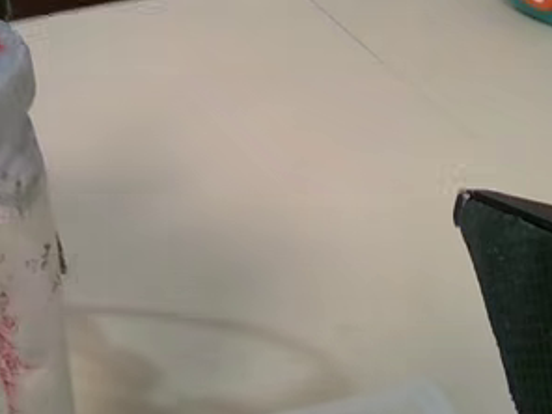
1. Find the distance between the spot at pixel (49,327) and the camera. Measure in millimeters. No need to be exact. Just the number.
145
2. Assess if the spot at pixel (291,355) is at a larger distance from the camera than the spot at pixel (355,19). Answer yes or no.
No.
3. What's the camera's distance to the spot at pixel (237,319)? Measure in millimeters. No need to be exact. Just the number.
344
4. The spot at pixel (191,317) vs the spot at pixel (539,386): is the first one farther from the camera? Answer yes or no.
Yes.
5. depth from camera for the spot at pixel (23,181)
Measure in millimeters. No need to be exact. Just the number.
125
